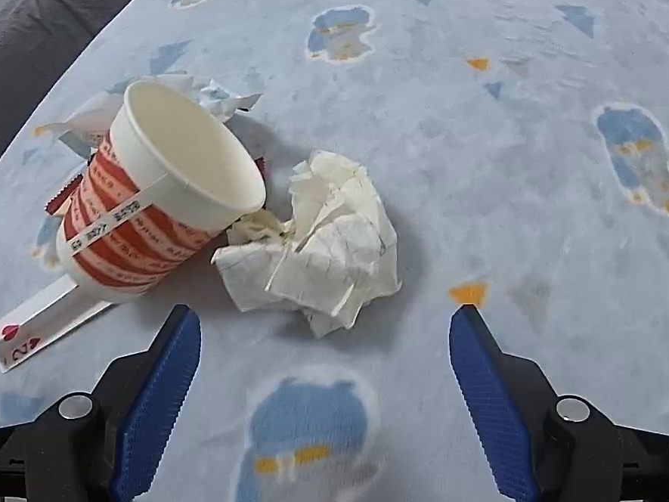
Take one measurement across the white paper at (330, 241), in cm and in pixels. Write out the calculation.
True span ~ 7.0 cm
Edges: (242, 310), (381, 202)
Span in pixels = sqrt((381 - 242)**2 + (310 - 202)**2) = 176 px
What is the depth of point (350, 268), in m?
0.166
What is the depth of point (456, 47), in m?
0.306
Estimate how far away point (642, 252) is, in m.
0.185
